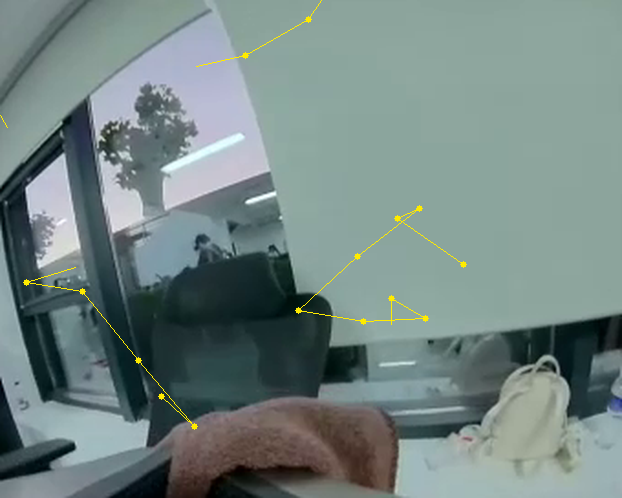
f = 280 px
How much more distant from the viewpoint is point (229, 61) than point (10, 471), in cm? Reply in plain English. Roughly 65 cm farther from the camera.
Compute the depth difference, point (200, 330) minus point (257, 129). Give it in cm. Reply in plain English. My estimate is -13 cm.
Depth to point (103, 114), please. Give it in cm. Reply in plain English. The camera is 96 cm from point (103, 114).
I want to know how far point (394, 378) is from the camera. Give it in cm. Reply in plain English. About 109 cm.
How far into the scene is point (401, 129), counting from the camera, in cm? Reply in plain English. It's 73 cm away.
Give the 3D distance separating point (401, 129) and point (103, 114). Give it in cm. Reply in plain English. Approximately 115 cm.
